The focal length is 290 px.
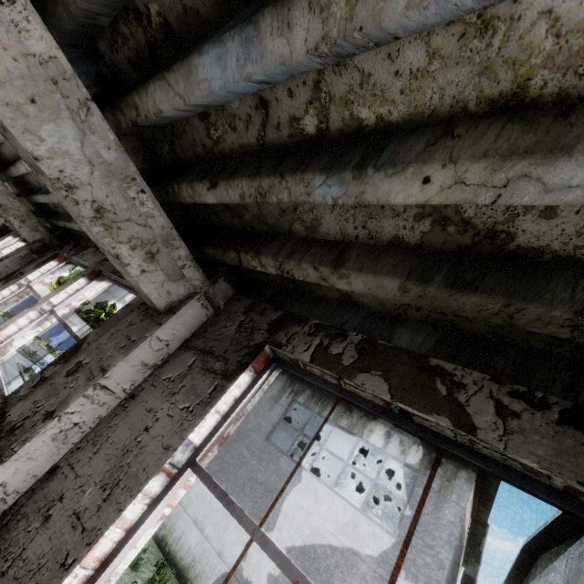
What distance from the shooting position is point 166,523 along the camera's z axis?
11.0 metres

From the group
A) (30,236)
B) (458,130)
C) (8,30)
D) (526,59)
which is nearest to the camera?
(526,59)

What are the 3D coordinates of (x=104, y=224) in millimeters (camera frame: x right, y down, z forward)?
(-1217, -441, 1896)

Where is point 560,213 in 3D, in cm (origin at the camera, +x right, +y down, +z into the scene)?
(88, -26, 96)

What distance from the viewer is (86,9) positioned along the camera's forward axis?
1.46 metres

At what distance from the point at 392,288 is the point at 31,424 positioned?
2331mm

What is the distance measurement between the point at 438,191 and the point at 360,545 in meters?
11.2

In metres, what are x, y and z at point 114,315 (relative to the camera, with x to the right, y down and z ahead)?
(-1.88, 0.25, 3.10)

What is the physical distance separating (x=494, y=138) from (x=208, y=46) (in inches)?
42.8

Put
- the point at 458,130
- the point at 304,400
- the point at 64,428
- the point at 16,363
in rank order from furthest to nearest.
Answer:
the point at 16,363 → the point at 304,400 → the point at 64,428 → the point at 458,130

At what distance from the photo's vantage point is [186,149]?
194cm

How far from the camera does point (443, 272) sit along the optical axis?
125cm

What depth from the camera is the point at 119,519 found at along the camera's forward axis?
1.47m

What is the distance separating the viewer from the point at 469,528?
14734 mm

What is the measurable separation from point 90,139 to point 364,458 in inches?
859

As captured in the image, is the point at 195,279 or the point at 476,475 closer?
the point at 195,279

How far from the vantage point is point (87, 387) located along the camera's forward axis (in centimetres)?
194

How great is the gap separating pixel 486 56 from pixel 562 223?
577mm

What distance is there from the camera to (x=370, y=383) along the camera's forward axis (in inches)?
61.7

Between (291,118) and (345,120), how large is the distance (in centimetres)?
27

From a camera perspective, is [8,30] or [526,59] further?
[8,30]

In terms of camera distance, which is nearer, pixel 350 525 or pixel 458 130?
pixel 458 130

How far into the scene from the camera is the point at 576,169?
737 mm
